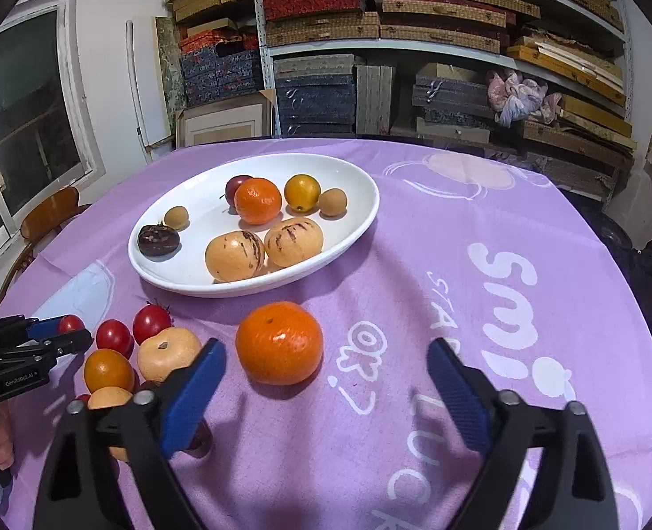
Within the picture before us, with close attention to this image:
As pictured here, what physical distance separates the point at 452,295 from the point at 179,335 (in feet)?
0.634

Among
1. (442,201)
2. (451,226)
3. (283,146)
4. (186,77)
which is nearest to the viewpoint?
(451,226)

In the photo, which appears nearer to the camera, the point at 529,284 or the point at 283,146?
the point at 529,284

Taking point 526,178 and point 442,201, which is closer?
point 442,201

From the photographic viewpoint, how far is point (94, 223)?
35.8 cm

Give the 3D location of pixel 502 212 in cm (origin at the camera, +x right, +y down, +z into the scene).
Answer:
(21.7, -6.5, 27.9)

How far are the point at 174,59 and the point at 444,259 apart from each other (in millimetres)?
1820

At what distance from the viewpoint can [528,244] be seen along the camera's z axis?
9.12 inches

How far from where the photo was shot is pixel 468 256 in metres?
0.224

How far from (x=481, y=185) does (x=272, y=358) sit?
369mm

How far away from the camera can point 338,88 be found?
108.3cm

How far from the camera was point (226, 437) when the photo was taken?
122 millimetres

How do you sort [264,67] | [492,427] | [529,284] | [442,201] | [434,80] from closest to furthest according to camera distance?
[492,427]
[529,284]
[442,201]
[434,80]
[264,67]

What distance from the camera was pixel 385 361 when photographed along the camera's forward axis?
15.5 cm

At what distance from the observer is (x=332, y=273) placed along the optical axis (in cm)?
21.6

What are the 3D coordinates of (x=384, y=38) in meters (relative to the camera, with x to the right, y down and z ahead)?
(0.252, -0.976, 0.849)

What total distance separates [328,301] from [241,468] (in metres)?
0.127

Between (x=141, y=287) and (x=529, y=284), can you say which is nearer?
(x=529, y=284)

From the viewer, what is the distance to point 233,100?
1152 mm

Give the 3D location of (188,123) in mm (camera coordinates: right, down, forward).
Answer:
(-776, -803, 1249)

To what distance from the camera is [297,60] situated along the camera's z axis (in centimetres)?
103.6

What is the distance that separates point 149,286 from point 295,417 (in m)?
0.188

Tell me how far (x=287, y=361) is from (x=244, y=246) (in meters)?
0.087
